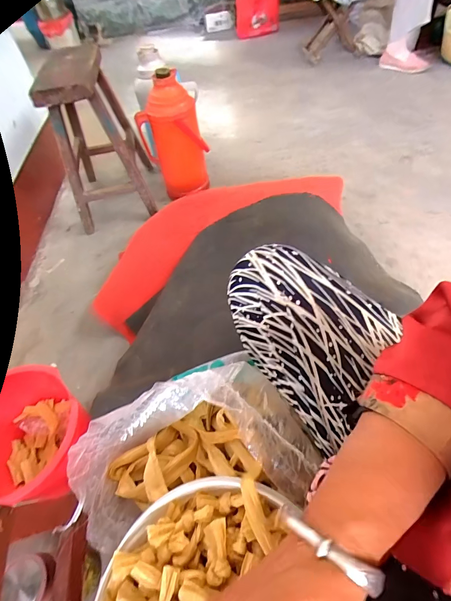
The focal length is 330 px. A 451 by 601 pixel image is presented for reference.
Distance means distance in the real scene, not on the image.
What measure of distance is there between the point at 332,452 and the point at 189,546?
190 millimetres

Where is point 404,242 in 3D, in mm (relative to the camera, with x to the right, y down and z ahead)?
(528, -171, 972)

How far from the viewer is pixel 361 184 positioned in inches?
44.26

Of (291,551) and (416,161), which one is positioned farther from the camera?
(416,161)

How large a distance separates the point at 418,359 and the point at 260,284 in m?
0.191

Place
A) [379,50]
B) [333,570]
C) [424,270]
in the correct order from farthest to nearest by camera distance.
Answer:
[379,50] → [424,270] → [333,570]

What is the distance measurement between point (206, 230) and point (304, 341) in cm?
44.1

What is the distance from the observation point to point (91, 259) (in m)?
1.056

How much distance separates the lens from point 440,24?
72.36 inches

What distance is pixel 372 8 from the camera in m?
1.756

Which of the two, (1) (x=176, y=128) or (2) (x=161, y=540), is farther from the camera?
(1) (x=176, y=128)

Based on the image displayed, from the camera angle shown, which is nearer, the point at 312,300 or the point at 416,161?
the point at 312,300

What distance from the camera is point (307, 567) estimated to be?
158 mm

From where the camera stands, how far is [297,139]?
1.409m

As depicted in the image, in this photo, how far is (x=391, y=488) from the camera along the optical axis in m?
0.180

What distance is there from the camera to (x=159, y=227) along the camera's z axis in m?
0.835

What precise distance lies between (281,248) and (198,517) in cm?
33.2

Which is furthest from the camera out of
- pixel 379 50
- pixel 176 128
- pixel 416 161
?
pixel 379 50

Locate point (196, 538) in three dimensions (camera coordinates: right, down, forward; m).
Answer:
(-0.033, 0.270, 0.374)

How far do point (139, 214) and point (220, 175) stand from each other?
13.15 inches

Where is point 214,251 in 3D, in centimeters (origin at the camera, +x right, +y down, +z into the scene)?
(-2.3, -10.5, 70.9)

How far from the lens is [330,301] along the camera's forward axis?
1.180 feet

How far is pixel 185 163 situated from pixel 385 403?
3.540 ft
